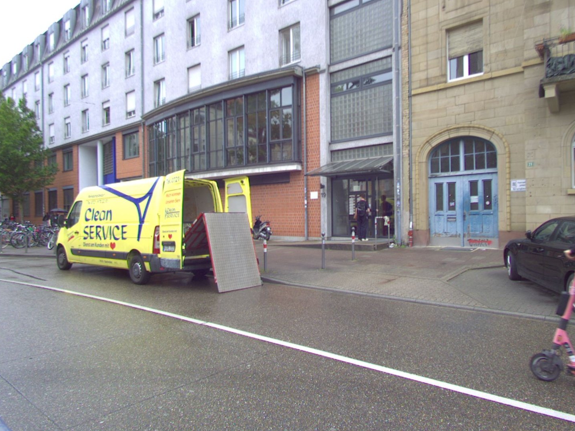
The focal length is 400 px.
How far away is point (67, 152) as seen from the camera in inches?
1364

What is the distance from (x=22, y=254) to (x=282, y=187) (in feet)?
37.7

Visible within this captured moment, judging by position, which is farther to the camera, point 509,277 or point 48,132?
point 48,132

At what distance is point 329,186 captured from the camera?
55.2 feet

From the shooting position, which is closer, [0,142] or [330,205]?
[330,205]

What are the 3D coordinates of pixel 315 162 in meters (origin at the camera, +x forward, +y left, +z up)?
(17.06, -1.19, 2.23)

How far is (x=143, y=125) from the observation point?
26.2m

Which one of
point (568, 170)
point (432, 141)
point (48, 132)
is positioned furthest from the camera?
point (48, 132)

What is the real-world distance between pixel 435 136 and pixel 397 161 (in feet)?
5.30

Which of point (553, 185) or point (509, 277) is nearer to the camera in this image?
point (509, 277)

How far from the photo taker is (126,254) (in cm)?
965

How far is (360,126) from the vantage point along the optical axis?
52.4ft

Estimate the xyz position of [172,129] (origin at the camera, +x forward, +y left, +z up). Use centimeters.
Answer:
(2269, 654, 474)

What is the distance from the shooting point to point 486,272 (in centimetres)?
932

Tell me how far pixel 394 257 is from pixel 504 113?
5.59 meters

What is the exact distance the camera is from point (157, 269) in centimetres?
878

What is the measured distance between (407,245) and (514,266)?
20.0 feet

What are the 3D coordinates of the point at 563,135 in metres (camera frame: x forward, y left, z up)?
(10.88, -7.67, 2.16)

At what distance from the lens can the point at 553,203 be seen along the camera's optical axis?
11.1m

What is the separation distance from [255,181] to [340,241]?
596cm

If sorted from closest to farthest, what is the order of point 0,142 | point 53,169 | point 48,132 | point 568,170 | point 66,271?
1. point 568,170
2. point 66,271
3. point 0,142
4. point 53,169
5. point 48,132

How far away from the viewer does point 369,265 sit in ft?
35.1

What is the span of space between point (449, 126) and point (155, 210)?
32.3 ft
